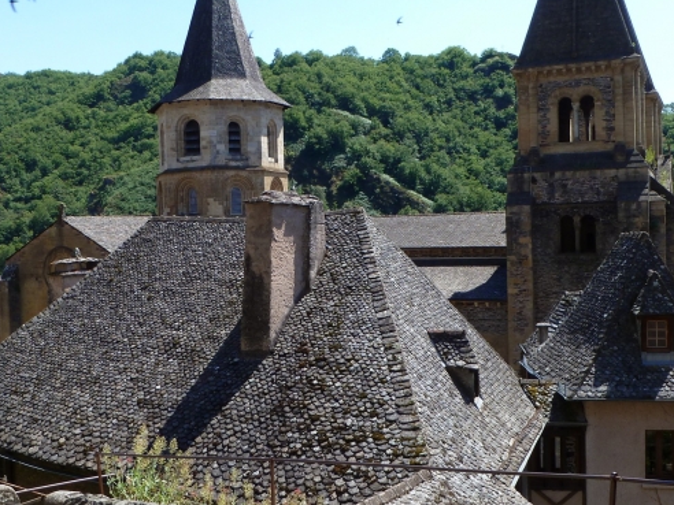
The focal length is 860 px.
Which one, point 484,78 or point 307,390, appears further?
point 484,78

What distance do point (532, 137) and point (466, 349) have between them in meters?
18.3

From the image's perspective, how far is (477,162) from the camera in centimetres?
6400

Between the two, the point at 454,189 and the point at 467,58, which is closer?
the point at 454,189

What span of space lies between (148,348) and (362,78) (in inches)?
2546

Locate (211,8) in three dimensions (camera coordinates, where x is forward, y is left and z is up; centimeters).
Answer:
(3224, 475, 925)

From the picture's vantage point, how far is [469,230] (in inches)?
1362

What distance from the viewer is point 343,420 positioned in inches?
449

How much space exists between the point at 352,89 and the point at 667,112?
25.0 m

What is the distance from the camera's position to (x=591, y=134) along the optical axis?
3084cm

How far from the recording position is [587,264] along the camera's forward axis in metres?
29.8

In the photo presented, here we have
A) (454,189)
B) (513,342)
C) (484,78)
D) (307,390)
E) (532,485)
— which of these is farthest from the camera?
(484,78)

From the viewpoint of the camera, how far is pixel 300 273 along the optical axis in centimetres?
1410

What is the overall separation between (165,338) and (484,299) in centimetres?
1769

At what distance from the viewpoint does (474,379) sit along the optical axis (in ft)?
44.8

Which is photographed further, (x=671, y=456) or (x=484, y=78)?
(x=484, y=78)

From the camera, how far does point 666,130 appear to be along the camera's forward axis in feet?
179

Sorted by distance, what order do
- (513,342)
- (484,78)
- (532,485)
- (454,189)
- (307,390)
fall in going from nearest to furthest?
(307,390) < (532,485) < (513,342) < (454,189) < (484,78)

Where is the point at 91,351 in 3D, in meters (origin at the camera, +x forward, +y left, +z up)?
(15.52, 4.49, -1.80)

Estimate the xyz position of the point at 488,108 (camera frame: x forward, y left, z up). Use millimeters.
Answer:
(70482, -12330, 11751)

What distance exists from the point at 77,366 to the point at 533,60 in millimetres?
20913

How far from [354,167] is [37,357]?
1954 inches

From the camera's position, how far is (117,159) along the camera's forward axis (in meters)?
73.9
